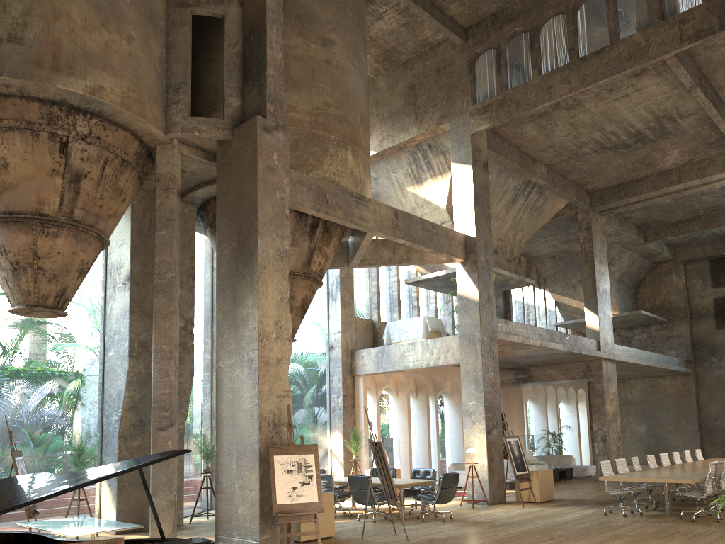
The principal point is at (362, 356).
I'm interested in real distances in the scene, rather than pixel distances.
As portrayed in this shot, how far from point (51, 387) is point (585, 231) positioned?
34765 mm

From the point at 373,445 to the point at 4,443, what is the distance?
37.7m

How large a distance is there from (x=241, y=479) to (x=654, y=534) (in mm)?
6391

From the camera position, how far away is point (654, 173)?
19.1 metres

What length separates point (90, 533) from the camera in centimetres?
763

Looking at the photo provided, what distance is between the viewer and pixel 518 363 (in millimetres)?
20428

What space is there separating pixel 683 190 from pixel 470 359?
10094 millimetres

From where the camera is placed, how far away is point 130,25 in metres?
9.09

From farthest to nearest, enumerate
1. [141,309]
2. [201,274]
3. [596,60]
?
[201,274]
[596,60]
[141,309]

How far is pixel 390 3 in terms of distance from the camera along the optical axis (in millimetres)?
14458

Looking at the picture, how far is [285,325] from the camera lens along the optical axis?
9363mm

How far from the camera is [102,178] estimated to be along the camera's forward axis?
9397 mm

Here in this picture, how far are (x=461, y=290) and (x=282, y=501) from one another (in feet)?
26.9

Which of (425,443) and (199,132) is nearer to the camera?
(199,132)

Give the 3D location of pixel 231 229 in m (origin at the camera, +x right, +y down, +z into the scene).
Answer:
(-2.02, -1.96, 9.64)

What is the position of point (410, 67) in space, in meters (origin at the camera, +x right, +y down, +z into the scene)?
(1.27, -7.68, 16.56)

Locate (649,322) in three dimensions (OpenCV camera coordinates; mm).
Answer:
(12508, -1460, 27109)

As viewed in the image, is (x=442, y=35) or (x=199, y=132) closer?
(x=199, y=132)

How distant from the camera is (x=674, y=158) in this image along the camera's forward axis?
59.2ft

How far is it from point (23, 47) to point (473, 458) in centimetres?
1132

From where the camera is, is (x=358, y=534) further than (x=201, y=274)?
No

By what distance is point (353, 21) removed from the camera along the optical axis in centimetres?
1288

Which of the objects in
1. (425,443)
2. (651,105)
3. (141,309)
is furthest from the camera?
(425,443)
